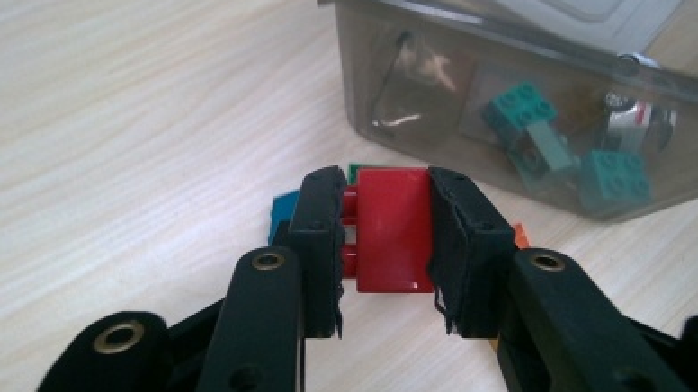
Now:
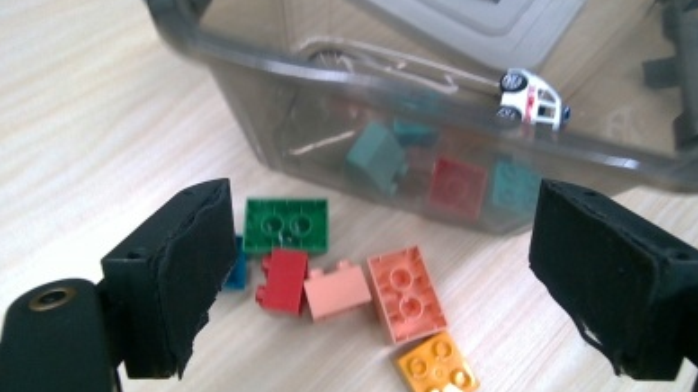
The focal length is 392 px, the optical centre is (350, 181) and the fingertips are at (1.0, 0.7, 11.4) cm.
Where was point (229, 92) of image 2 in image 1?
[344, 47]
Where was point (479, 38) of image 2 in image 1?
[576, 24]
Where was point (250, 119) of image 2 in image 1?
[353, 85]
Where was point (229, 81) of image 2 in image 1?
[349, 32]
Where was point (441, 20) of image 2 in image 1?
[536, 5]
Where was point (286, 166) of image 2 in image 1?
[381, 138]
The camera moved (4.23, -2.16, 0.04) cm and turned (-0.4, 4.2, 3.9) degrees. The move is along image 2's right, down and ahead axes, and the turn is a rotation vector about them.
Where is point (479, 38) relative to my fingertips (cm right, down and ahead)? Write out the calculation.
Match in image 1: (576, 24)
Lens distortion: small
With the camera's turn undone = (576, 24) rotated by (0.4, -4.2, -3.9) degrees = (529, 13)
Shift in x = 529 − 479 = 50 px
Pixels from centre = 529 − 350 = 179 px
Depth = (focal length × move right − pixels from centre × move ahead) ÷ shift = (392 × 4.23 − 179 × 0.04) ÷ 50 = (1658.16 − 7.16) ÷ 50 = 1651 ÷ 50 = 33.0 cm
Right of the camera ≈ 10.9 cm
Down from the camera ≈ -12.2 cm
Offset = (right, down, depth) − fingertips = (10.9, -12.2, 33.0) − (1.0, 0.7, 11.4) = (9.9, -12.9, 21.6) cm
Between the fingers? no
